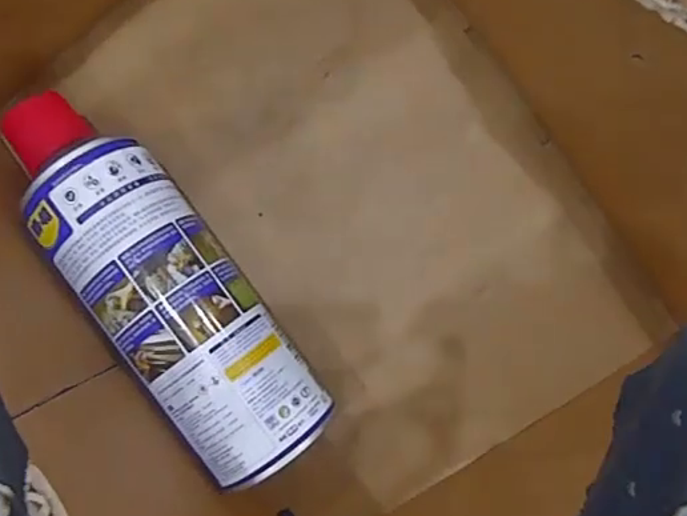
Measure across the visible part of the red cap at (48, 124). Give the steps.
Real span ≈ 3.2 cm
Opposite edges: (12, 147), (74, 108)
Apparent span = √((74 - 12)² + (147 - 108)²) = 73 px
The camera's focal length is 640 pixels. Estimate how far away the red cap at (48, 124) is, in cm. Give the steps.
Depth = focal length × real span / apparent span = 640 × 3.2 / 73 = 28.1 cm
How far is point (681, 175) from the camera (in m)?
0.211
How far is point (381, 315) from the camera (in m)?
0.318
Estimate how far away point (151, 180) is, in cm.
27.2
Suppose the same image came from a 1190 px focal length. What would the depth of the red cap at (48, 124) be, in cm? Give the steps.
Depth = focal length × real span / apparent span = 1190 × 3.2 / 73 = 52.2 cm
